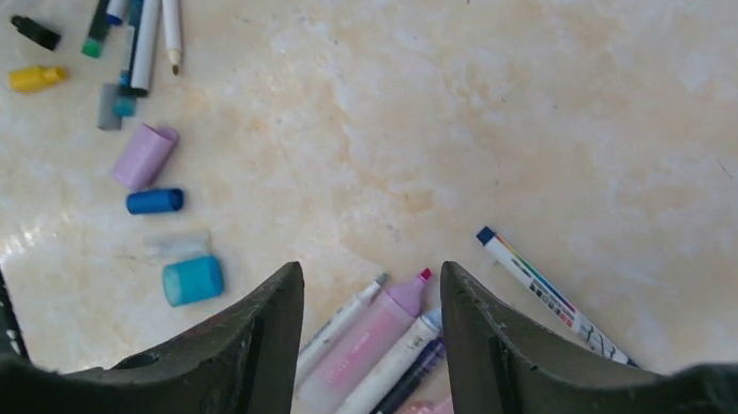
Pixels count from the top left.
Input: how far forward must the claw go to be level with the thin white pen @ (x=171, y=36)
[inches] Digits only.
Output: 8.1
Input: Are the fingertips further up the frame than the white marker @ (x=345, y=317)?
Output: yes
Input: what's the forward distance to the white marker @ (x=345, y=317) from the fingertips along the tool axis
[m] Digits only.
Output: 0.043
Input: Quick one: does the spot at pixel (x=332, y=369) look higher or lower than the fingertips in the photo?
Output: lower
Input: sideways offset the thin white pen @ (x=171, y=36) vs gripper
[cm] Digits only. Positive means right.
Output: -13.7
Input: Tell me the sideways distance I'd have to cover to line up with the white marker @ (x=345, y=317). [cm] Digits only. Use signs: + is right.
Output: -1.8
